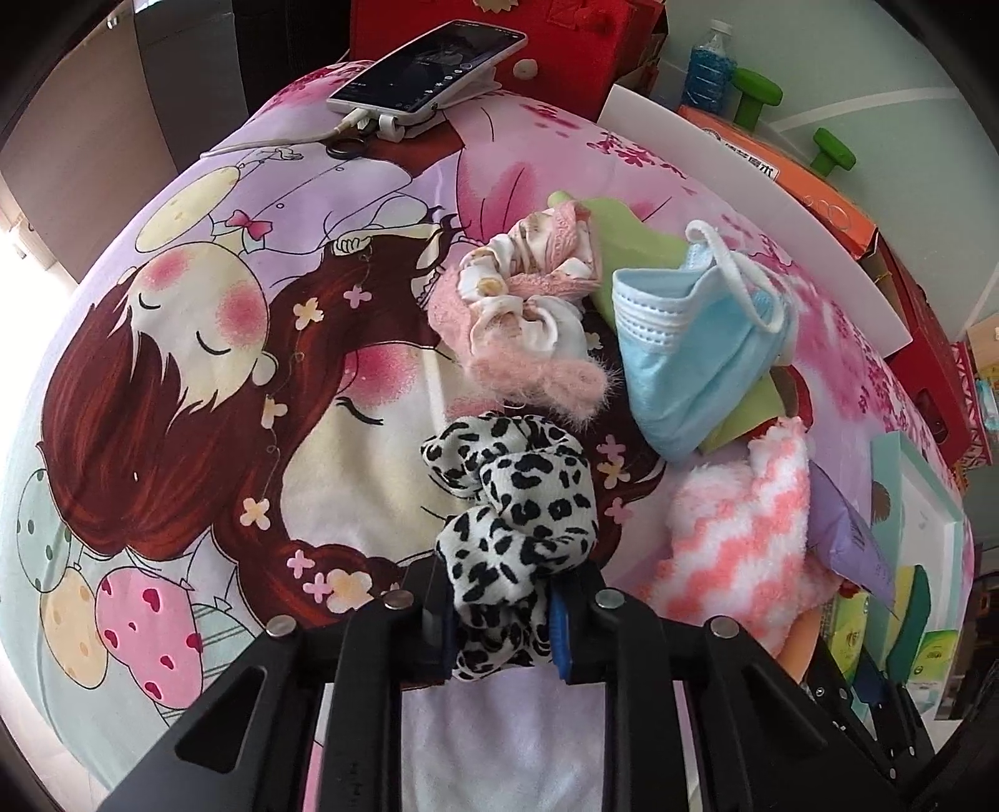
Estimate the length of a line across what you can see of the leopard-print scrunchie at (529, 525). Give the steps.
True span ≈ 4.0 cm
Edges: (440, 552), (596, 528)
Span in pixels = √((596 - 440)² + (552 - 528)²) = 158 px
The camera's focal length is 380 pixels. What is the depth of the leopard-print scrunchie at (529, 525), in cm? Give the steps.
Distance = focal length · true span / span in pixels = 380 · 4.0 / 158 = 9.6 cm
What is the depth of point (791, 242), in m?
0.245
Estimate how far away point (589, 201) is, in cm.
18.5
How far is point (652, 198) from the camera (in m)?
0.205
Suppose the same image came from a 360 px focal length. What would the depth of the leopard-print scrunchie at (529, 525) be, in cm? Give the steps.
Distance = focal length · true span / span in pixels = 360 · 4.0 / 158 = 9.1 cm
